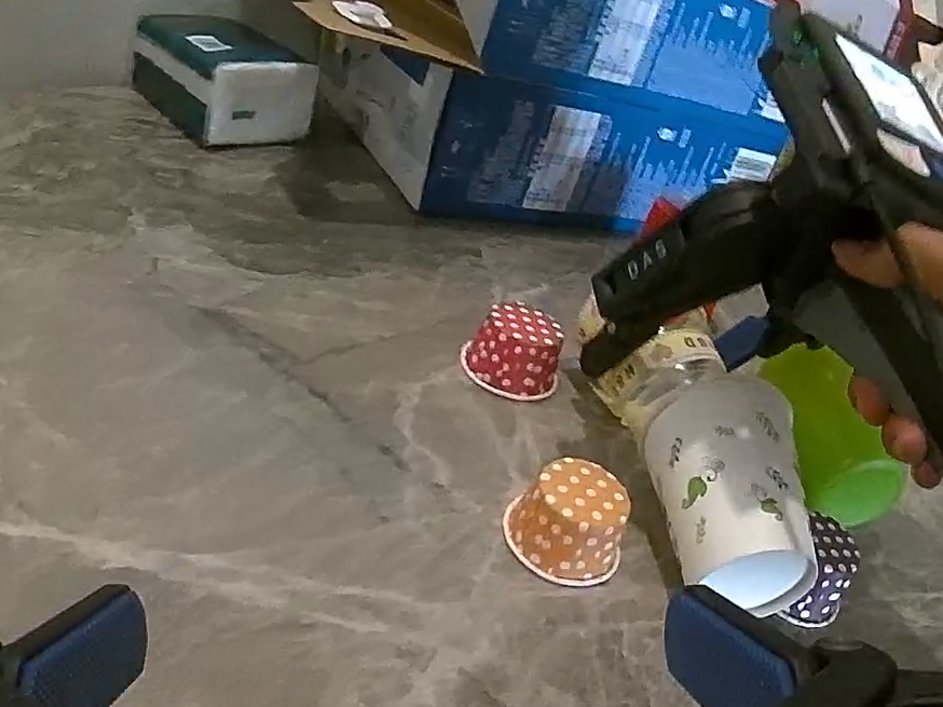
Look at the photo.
Seen from the wrist camera, is moving the green cup at pixel <849, 478> toward the orange dotted cup at pixel <568, 521> a move to the right or to the left?

left

Is the orange dotted cup at pixel <568, 521> skinnier than 0.027m?

no

